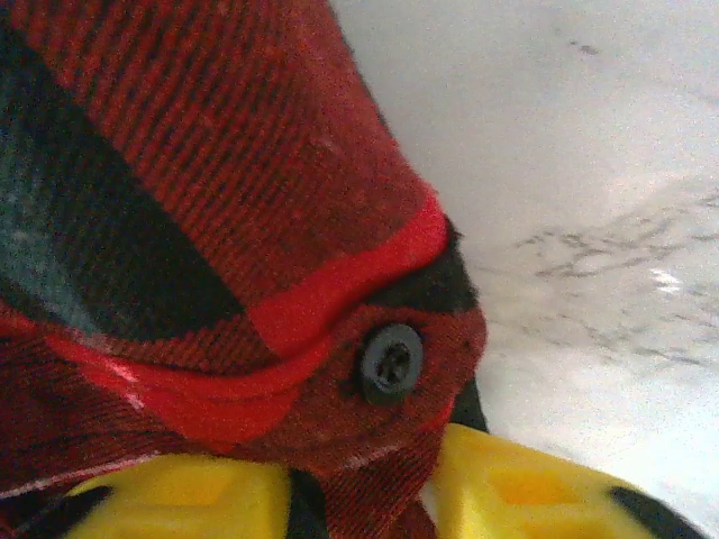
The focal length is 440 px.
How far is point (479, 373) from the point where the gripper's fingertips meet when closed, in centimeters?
3.5

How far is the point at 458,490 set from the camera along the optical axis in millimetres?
65

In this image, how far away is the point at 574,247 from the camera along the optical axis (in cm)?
8.9

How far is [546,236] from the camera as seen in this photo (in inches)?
3.53

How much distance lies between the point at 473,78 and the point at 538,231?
0.03m

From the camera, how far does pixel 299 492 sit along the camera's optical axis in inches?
3.36

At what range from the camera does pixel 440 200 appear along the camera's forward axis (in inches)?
3.61

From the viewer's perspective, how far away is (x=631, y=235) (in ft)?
0.28

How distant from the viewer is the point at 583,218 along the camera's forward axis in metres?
0.09

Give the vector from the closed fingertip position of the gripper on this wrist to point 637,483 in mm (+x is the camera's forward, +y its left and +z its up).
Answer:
(21, -72, -19)

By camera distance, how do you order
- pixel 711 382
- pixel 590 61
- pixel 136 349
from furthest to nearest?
pixel 711 382
pixel 590 61
pixel 136 349

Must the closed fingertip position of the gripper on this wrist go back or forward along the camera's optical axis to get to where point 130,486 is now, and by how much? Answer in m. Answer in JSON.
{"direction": "back", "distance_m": 0.030}

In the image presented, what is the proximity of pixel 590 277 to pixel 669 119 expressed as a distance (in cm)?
3.2

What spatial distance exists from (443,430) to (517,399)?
38 millimetres

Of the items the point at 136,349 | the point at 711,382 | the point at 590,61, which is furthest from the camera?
the point at 711,382

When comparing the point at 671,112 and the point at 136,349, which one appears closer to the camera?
the point at 136,349

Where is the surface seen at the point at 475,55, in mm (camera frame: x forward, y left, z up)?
(78, -21, 38)

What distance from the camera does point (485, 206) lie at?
0.09 meters

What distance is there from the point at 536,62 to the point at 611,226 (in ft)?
0.11

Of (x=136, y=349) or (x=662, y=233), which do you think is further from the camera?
(x=662, y=233)

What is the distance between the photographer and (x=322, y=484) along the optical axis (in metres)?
0.08

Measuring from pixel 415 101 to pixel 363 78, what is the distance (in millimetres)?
11

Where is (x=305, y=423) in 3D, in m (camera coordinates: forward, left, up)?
(0.062, 0.008, -0.021)

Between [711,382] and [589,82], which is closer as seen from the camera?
[589,82]

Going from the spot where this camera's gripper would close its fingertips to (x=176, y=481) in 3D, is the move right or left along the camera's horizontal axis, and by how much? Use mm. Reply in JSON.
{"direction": "left", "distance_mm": 29}

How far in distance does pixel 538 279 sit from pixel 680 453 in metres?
0.06

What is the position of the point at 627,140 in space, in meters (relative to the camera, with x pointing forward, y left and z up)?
(0.078, -0.048, 0.024)
